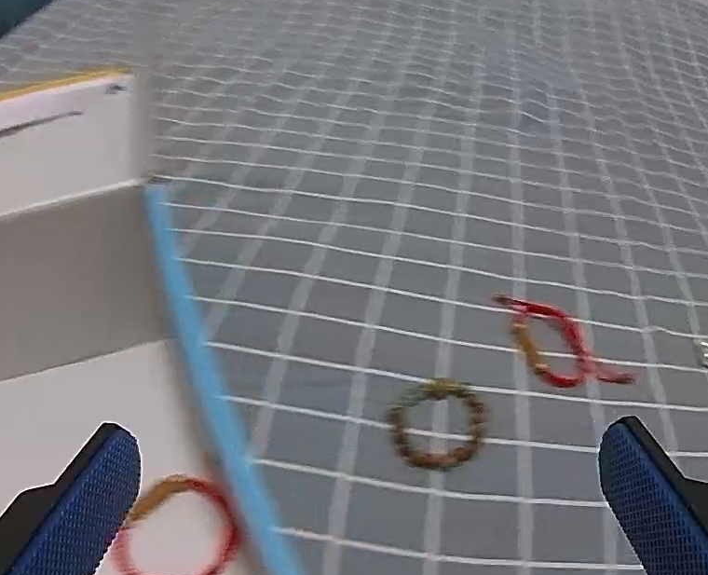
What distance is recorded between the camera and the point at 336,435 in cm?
31.9

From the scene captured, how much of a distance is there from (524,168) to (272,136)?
10.22 inches

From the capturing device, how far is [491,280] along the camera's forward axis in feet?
1.387

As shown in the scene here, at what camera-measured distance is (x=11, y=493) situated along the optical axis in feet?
0.875

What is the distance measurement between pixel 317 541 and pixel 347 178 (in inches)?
13.17

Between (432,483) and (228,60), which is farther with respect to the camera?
(228,60)

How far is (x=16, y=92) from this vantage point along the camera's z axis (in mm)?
431

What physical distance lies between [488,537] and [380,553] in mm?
58

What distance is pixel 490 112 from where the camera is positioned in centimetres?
64.4

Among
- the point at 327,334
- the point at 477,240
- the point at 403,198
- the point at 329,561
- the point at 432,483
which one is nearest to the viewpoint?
the point at 329,561

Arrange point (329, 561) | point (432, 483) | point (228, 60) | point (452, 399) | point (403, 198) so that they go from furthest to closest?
point (228, 60), point (403, 198), point (452, 399), point (432, 483), point (329, 561)

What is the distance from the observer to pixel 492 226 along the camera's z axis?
0.474 meters

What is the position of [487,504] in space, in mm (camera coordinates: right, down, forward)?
(72, 118, 290)

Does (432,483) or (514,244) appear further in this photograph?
(514,244)

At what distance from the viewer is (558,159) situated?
575 millimetres

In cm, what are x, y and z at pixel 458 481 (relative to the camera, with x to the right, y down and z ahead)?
(5.7, 10.7, 30.0)

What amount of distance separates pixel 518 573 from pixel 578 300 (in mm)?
220

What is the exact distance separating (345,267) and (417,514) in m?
0.195

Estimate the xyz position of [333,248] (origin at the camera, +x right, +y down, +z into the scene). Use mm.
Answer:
(-16, -30, 437)

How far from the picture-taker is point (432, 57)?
0.753 metres

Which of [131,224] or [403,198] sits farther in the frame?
[403,198]

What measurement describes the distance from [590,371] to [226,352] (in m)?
0.238

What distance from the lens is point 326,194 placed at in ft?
1.621
